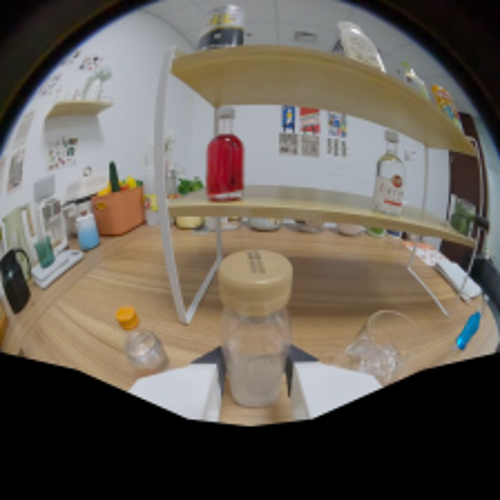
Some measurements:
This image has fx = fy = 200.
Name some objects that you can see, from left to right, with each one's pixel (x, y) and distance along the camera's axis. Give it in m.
- orange basket: [117, 213], 0.522 m
- small bottle with orange cap: [143, 349], 0.127 m
- red liquid bottle: [224, 172], 0.173 m
- clear glass cup: [367, 331], 0.133 m
- clear glass liquor bottle: [391, 172], 0.150 m

